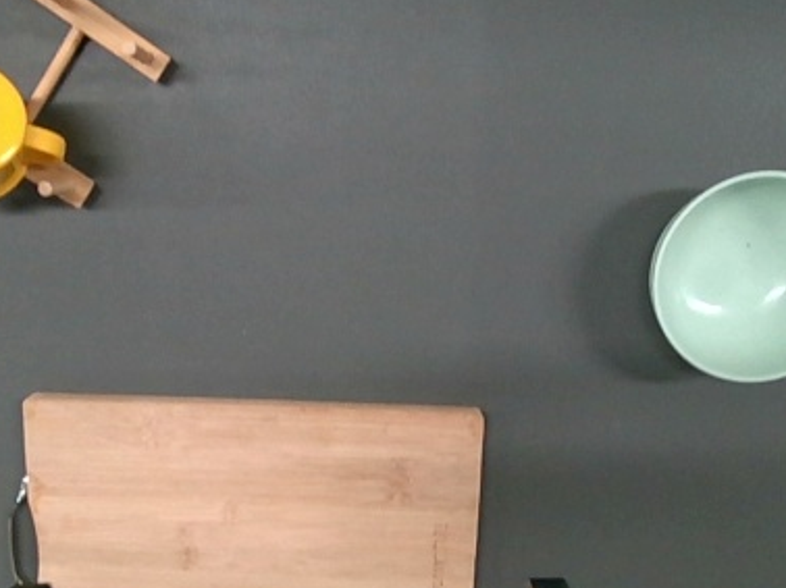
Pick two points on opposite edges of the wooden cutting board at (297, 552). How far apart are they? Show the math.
Physical size ≈ 32.5 cm
Opposite edges: (37, 543), (474, 559)
Size in pixels = sqrt((474 - 37)^2 + (559 - 543)^2) = 437 px
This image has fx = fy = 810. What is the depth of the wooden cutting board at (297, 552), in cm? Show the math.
Distance = focal length * physical size / size in pixels = 810 * 32.5 / 437 = 60.2 cm
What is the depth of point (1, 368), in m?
0.586
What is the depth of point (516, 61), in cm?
53.6
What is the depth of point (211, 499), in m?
0.588
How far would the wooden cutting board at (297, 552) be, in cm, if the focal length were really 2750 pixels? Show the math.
Distance = focal length * physical size / size in pixels = 2750 * 32.5 / 437 = 204.5 cm
